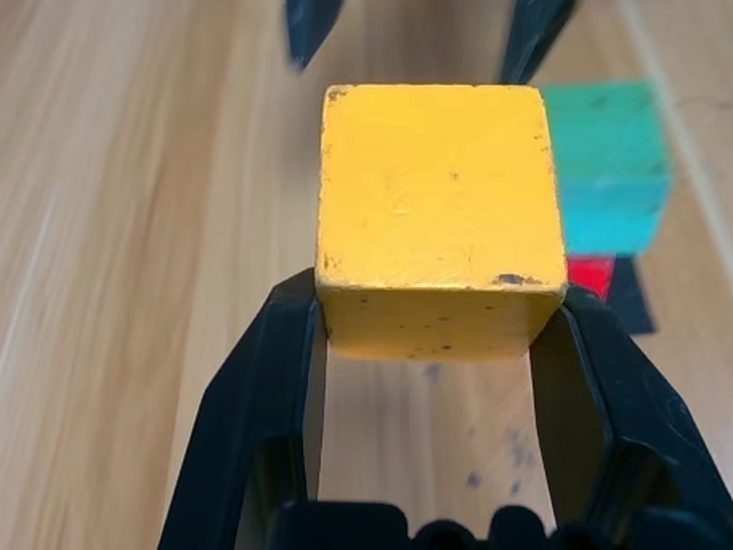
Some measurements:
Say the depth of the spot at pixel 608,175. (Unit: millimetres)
183 millimetres from the camera.
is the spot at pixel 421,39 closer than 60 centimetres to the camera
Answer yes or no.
Yes
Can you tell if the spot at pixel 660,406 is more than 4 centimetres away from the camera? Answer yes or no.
Yes
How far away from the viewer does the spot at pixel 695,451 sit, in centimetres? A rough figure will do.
Roughly 8 centimetres from the viewpoint.
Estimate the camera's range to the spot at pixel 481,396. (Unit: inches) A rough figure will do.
Roughly 9 inches.
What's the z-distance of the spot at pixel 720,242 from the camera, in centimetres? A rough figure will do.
It's 25 centimetres away.
